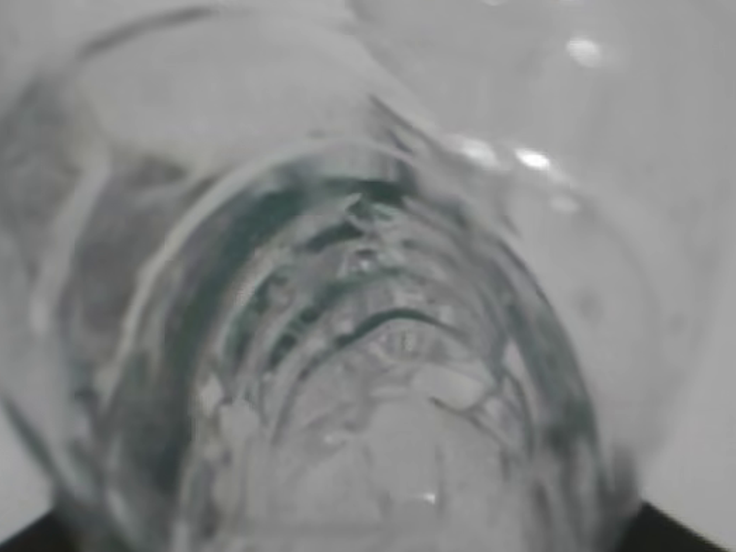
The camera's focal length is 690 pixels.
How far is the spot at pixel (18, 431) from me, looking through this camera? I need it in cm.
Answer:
26 cm.
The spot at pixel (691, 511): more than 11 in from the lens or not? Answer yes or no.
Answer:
Yes.
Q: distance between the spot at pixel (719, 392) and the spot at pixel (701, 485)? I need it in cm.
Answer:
The distance is about 5 cm.
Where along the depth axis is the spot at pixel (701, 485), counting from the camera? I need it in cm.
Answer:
Estimated at 40 cm.
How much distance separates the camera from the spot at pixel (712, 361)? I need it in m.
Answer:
Looks like 0.39 m.
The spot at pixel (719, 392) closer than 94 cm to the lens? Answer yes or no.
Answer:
Yes.
